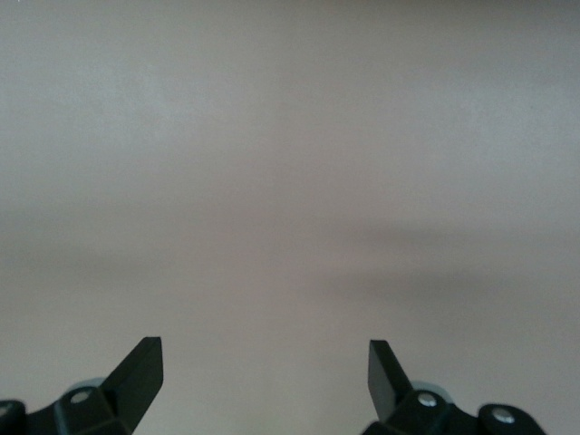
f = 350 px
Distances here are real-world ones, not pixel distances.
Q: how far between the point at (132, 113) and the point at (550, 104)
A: 623mm
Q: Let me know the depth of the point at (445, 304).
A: 581mm
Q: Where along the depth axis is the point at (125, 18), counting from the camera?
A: 489mm
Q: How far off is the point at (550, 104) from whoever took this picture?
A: 520mm
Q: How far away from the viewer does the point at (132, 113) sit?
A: 515mm
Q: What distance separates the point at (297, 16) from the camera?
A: 492mm
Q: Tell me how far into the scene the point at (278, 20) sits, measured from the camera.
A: 492mm
